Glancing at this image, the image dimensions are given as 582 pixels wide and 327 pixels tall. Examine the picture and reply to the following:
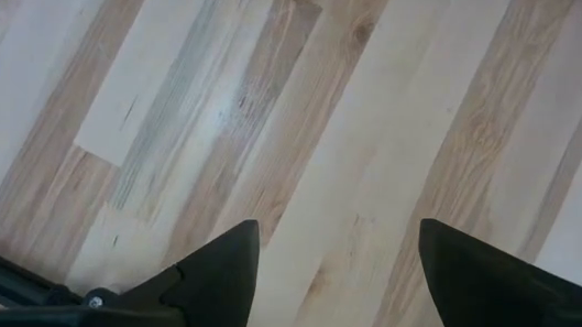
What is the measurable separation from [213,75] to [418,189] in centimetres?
18.6

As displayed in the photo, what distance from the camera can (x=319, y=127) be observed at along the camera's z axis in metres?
0.282

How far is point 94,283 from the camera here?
0.943 feet

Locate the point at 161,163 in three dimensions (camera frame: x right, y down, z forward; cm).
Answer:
(-10.2, 0.0, 28.9)

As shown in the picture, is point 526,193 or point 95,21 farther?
point 95,21

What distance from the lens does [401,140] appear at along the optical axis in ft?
0.911

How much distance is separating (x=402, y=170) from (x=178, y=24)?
21.3cm

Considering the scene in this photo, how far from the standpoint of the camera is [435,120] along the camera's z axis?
277 mm

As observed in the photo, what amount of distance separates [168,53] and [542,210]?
322 mm

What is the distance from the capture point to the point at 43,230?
292 millimetres

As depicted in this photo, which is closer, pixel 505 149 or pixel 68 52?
pixel 505 149

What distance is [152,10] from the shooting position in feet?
0.968

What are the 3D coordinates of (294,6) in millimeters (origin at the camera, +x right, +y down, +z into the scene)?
(3, -126, 288)

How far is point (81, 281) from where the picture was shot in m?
0.288

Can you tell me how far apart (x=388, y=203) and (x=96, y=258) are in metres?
0.236

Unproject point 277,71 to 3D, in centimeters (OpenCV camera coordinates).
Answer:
(-1.0, -7.3, 28.7)

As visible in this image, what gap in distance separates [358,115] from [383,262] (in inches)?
4.64

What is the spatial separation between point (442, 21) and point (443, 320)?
0.850ft

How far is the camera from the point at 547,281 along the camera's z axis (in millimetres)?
64

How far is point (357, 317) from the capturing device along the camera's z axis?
27.4 centimetres

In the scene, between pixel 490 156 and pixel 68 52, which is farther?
pixel 68 52
